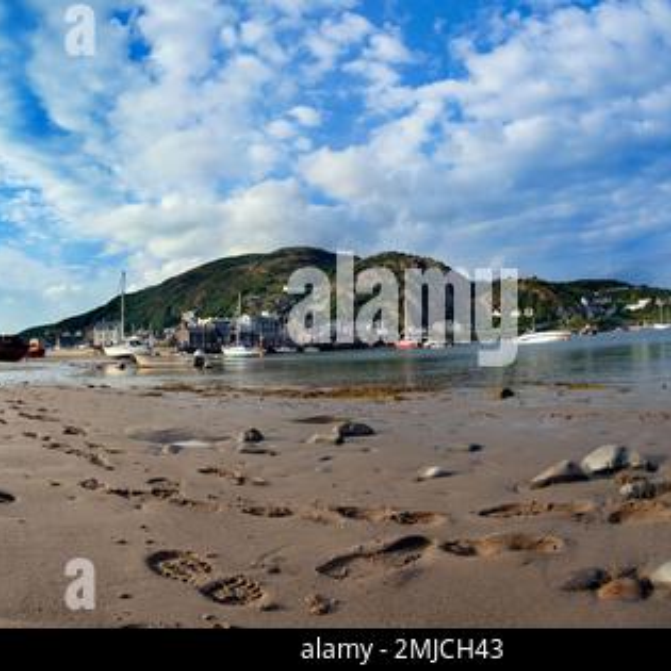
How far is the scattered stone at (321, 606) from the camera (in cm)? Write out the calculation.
Edge pixels: (306, 604), (336, 604)
Physical size ≈ 23.5 cm
Size in the image = 336 - 306 = 30 px
Focal length ≈ 700 px
Depth = focal length × physical size / size in the image = 700 × 23.5 / 30 = 548.3 cm
